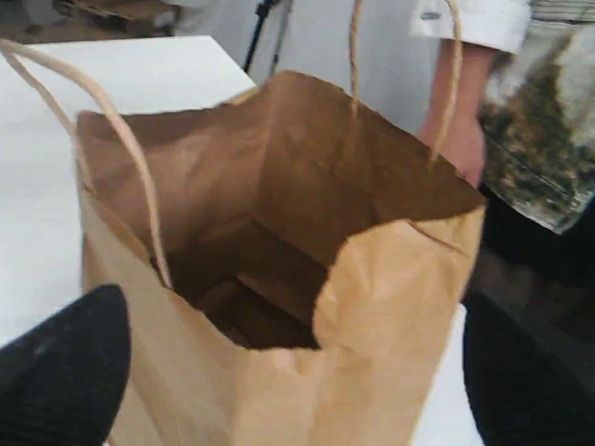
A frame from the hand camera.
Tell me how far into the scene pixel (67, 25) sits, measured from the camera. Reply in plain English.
Estimated at 281.6 cm.
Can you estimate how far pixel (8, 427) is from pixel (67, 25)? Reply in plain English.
Straight line: 313.6 cm.
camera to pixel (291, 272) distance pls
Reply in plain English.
About 46.3 cm.
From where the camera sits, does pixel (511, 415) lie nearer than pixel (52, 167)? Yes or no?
yes
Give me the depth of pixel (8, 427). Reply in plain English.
About 7.4 cm from the camera.
